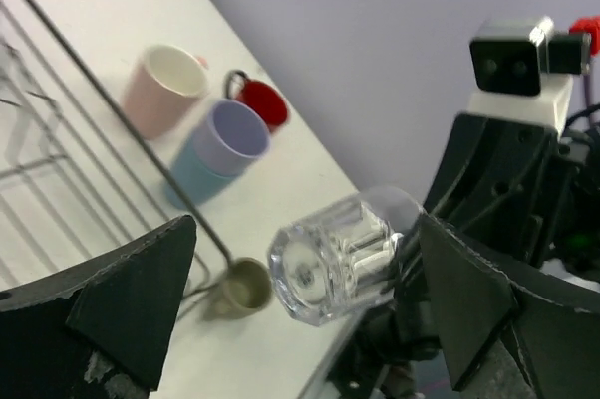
**Reading the photo right to left like a line of Arabic text, do you come to the light blue cup after or before the photo's centre?**
after

**Taking the gripper as zero, is the mug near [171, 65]'s sideways error toward the camera's right or left?**
left

